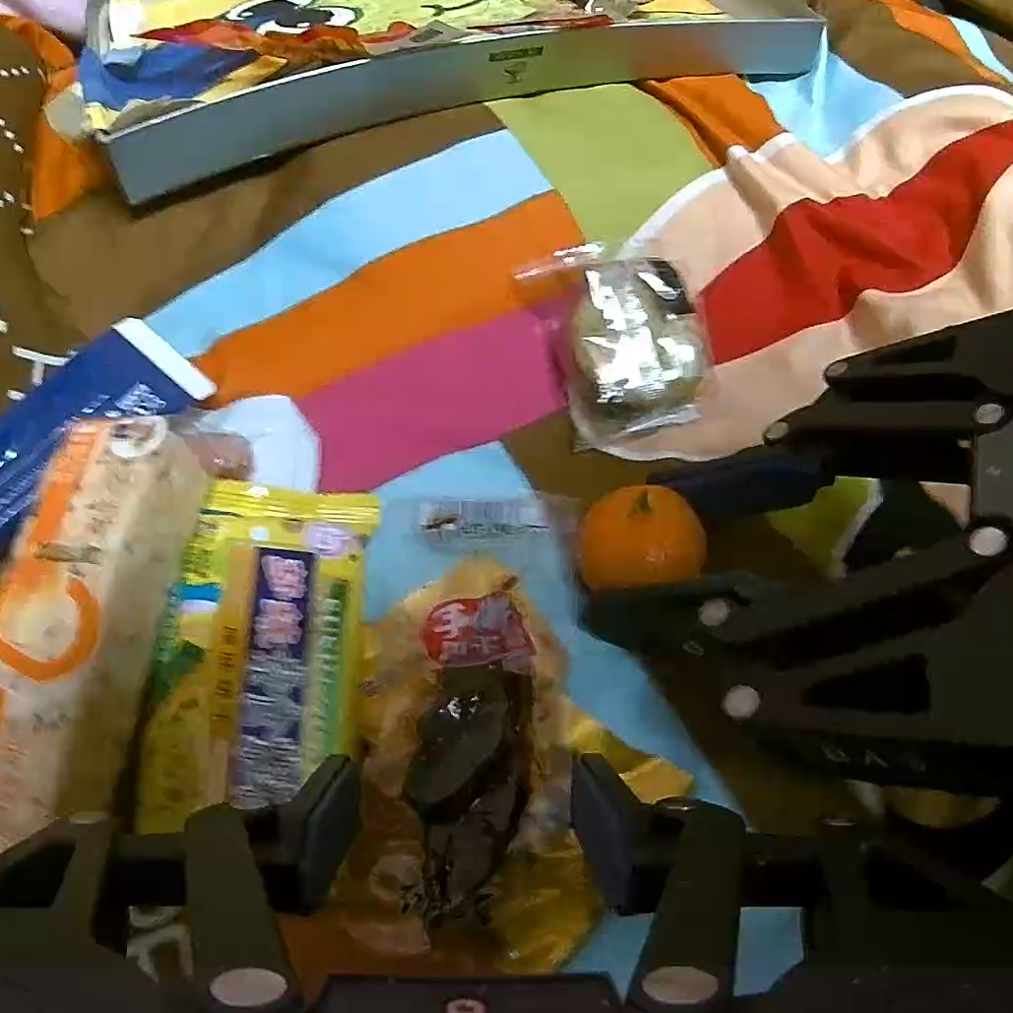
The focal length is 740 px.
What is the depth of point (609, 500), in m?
0.196
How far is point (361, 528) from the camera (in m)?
0.199
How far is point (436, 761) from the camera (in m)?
0.151
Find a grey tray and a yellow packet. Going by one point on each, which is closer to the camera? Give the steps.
Grey tray: pixel (772, 32), depth ≈ 25.8 cm
Yellow packet: pixel (258, 641), depth ≈ 17.6 cm
Comparison: 17.6 < 25.8
Closer to the camera: yellow packet
